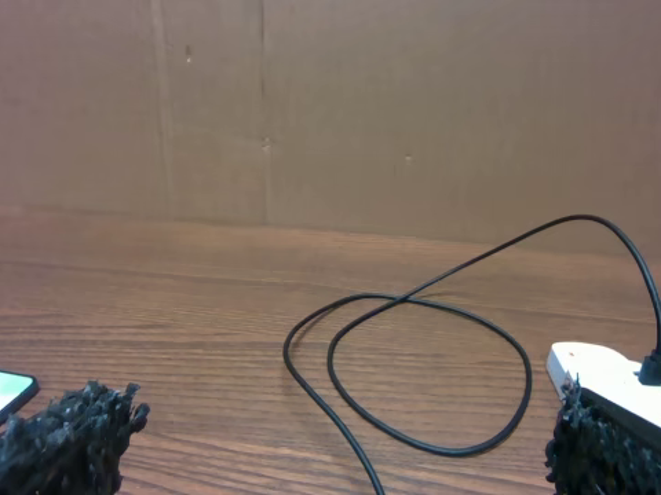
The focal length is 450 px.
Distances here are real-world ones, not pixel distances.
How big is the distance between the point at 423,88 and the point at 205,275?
349 mm

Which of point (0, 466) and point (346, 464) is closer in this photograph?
point (0, 466)

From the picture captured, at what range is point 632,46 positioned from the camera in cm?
50.0

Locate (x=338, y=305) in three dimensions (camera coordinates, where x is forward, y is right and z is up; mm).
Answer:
(469, 8, -61)

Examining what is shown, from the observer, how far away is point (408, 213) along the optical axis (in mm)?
620

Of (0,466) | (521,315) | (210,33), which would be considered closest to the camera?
(0,466)

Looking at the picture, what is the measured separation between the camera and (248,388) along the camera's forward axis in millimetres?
358

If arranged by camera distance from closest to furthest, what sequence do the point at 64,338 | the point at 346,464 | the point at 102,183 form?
1. the point at 346,464
2. the point at 64,338
3. the point at 102,183

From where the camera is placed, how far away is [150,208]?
2.212 ft

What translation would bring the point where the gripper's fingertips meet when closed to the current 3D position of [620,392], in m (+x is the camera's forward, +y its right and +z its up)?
(0.185, 0.184, -0.059)

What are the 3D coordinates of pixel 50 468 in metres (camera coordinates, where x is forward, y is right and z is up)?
(0.072, -0.045, -0.035)

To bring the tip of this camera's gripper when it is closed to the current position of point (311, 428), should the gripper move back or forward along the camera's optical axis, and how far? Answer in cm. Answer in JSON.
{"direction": "forward", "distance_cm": 22.8}

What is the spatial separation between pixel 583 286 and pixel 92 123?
0.679m

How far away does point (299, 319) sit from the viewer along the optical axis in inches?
17.54

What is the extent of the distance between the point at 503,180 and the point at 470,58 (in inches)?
6.36

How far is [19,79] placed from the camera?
0.624m

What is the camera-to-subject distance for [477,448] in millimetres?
305

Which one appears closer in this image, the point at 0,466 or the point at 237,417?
the point at 0,466

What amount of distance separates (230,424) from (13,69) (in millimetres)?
597

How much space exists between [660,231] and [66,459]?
70.3 centimetres

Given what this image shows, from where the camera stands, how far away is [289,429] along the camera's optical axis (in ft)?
1.056

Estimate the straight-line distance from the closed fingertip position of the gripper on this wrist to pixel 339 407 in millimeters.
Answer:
262

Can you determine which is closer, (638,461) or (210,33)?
(638,461)

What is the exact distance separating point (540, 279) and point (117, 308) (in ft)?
1.554

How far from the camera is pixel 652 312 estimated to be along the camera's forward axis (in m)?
0.468

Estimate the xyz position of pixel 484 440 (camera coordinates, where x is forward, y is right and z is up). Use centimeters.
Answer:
(31.4, 11.0, -13.8)

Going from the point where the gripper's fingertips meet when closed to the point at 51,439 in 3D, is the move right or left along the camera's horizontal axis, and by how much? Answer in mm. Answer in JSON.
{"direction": "left", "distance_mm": 47}
